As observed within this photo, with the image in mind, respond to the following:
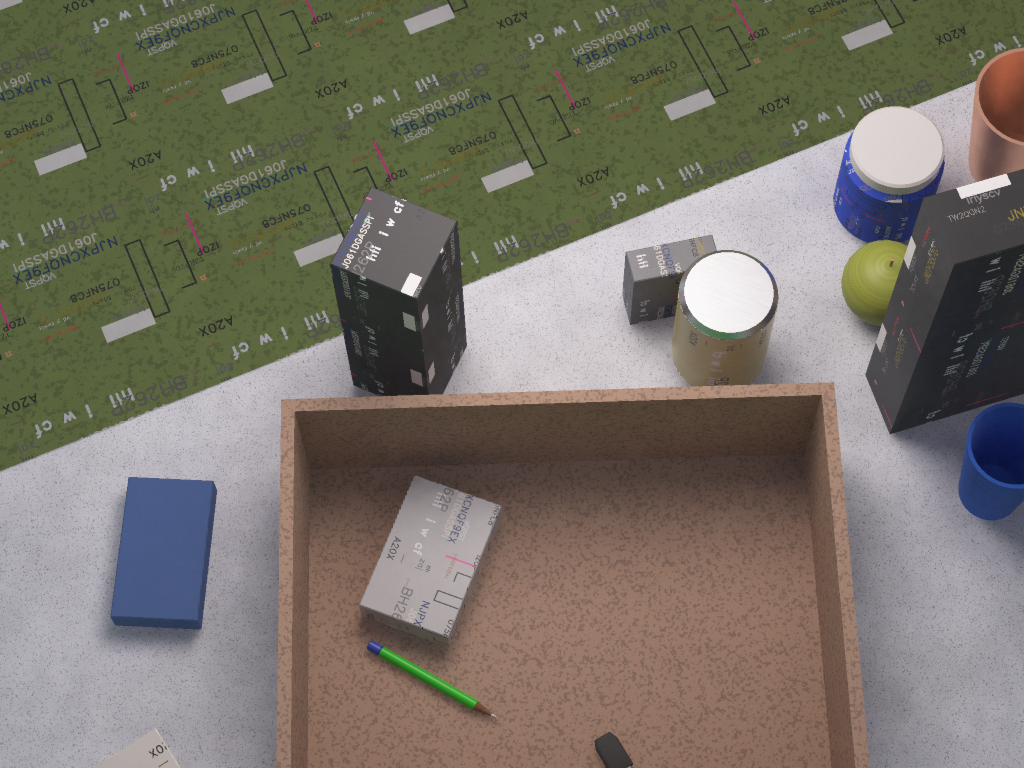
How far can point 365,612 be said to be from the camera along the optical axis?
1.673m

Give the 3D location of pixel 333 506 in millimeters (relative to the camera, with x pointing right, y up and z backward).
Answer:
(-136, -94, -1720)

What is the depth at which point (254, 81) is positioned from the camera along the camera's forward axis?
2666mm

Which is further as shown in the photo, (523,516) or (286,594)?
(523,516)

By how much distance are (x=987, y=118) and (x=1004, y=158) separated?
0.075m

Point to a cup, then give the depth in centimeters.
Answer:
(997,459), 171.7 centimeters

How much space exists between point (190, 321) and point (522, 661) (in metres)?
0.989

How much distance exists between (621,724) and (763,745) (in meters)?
0.104

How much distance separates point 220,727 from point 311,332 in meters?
0.934

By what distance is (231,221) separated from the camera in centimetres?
259.3

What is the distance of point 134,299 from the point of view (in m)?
2.555

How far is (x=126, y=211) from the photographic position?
2600 mm

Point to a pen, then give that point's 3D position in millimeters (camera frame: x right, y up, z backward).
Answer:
(427,678), at (-62, -217, -1658)

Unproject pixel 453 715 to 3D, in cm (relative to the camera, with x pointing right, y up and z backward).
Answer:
(-4.3, -24.3, -165.4)

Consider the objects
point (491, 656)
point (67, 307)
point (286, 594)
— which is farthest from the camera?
point (67, 307)

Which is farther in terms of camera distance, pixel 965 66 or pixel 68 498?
pixel 965 66

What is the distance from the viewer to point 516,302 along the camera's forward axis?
1789 millimetres

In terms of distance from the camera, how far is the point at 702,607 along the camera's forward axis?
1684 mm

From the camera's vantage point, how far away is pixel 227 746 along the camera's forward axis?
1650 millimetres
